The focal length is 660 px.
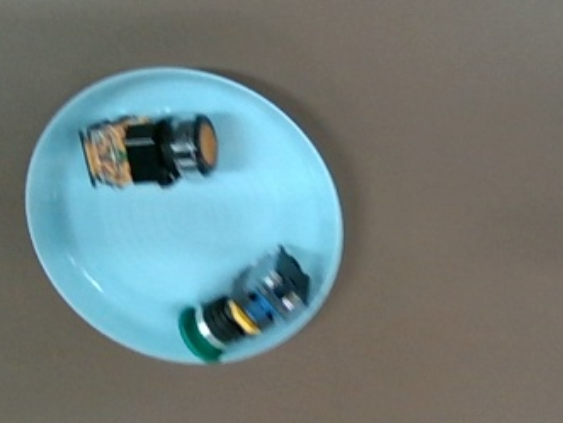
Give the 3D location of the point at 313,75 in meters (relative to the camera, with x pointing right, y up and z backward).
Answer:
(0.018, 0.075, -0.368)

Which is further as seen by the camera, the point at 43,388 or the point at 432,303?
the point at 43,388

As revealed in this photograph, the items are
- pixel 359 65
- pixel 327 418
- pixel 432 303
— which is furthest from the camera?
pixel 327 418

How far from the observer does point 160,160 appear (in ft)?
1.199

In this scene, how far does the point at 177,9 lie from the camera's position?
36.6 cm

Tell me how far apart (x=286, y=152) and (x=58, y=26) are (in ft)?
0.467

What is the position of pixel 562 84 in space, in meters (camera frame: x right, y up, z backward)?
(0.154, 0.070, -0.351)

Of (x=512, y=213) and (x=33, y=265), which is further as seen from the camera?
(x=33, y=265)

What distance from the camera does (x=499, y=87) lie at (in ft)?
1.171

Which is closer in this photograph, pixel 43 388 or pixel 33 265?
pixel 33 265

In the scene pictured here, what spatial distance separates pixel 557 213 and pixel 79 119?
281 mm

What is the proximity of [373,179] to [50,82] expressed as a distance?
19.3 centimetres

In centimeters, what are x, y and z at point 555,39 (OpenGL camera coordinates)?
(14.7, 9.2, -34.4)

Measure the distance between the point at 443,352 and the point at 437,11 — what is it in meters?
0.213

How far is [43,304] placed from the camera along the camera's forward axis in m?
0.445

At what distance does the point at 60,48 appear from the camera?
1.252ft

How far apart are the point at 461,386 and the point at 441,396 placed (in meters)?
0.016

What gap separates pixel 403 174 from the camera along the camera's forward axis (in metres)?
0.382

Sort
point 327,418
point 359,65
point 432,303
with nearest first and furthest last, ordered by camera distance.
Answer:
point 359,65 → point 432,303 → point 327,418

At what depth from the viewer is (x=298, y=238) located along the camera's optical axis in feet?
1.312

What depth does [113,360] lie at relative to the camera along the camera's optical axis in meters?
0.454

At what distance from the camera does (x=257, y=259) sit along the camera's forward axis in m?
0.410
